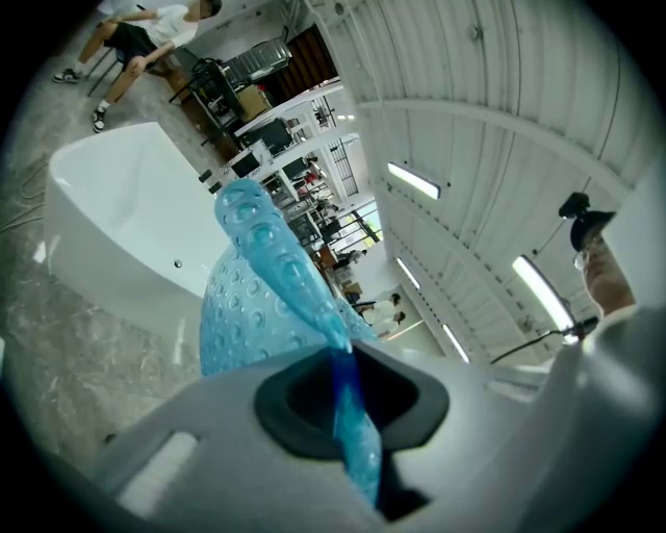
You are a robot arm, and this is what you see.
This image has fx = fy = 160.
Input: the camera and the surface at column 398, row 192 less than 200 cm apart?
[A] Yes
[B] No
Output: B
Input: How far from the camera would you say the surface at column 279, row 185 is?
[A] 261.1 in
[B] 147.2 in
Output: B
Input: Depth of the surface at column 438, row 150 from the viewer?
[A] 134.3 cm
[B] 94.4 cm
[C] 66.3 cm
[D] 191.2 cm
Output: D
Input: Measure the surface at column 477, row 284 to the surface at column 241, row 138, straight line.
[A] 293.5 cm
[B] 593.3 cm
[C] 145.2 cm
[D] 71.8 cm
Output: B
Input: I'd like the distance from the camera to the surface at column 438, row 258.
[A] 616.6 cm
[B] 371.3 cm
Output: B
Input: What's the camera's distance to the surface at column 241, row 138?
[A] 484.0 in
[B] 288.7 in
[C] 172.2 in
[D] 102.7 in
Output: D
